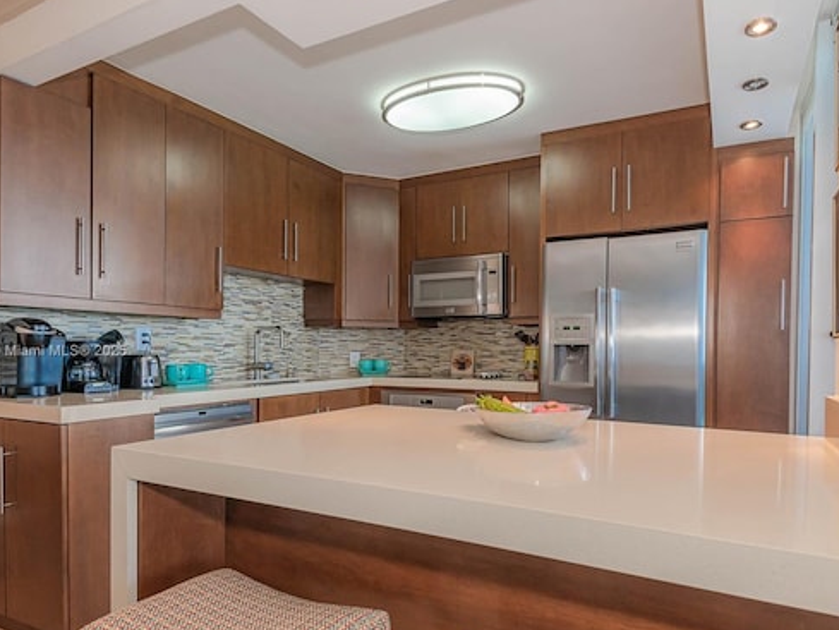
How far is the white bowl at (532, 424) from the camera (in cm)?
125.9
